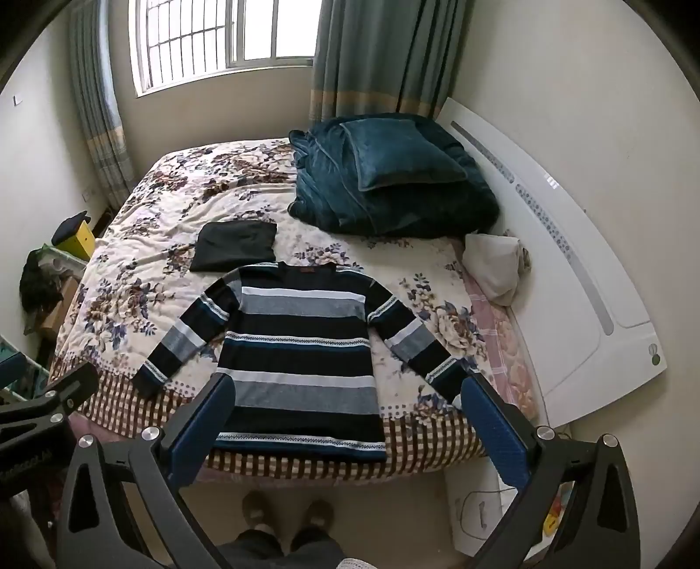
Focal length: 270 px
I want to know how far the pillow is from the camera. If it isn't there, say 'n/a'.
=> 840 millimeters
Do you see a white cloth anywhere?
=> yes
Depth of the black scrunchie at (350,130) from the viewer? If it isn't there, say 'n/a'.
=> n/a
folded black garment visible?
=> yes
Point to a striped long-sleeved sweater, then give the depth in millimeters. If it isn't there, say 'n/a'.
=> (297,350), 706 millimeters
